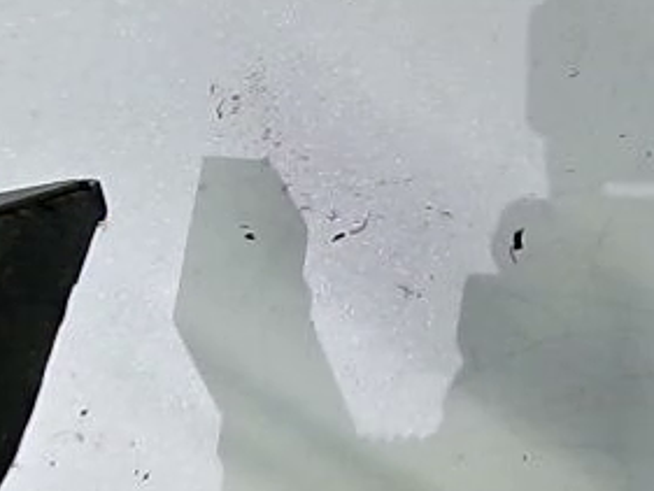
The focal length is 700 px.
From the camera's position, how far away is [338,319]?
0.126 metres

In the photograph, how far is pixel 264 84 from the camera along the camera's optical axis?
0.418 ft

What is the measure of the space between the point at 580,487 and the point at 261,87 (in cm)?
8.9

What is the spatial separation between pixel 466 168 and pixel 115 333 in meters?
0.067

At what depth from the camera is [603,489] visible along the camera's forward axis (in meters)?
0.119

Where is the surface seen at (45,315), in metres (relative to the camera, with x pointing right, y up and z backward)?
(-0.035, -0.008, -0.096)

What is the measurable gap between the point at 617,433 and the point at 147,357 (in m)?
0.082

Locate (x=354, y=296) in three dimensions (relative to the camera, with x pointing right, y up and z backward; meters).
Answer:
(0.005, -0.009, -0.125)

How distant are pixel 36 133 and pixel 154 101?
2.2 cm

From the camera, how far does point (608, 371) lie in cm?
11.9

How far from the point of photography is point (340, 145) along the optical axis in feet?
0.412

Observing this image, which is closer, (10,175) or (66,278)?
(66,278)

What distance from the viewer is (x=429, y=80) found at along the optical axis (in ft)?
0.404

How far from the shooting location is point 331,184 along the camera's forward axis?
4.95 inches

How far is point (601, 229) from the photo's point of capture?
11.9cm

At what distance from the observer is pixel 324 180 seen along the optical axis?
0.126 metres

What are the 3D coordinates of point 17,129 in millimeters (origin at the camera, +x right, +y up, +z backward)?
(-54, 21, -134)

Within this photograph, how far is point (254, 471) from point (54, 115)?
0.235ft
